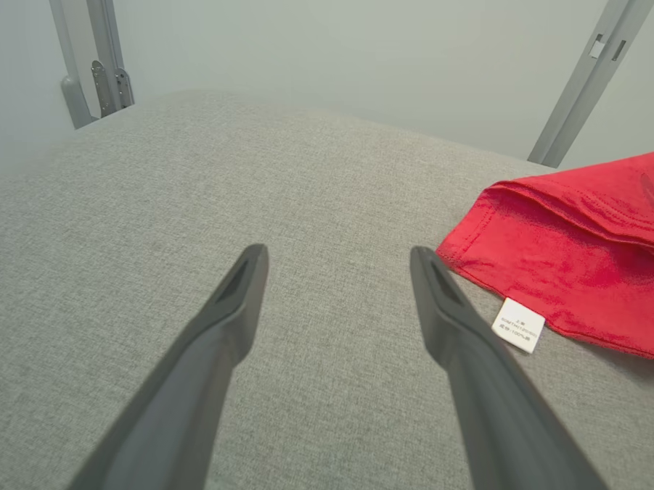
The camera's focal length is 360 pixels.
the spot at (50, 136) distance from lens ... 749mm
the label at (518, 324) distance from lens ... 221mm
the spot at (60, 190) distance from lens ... 278mm
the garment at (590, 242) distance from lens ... 245mm
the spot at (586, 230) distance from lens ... 243mm
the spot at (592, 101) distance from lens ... 655mm
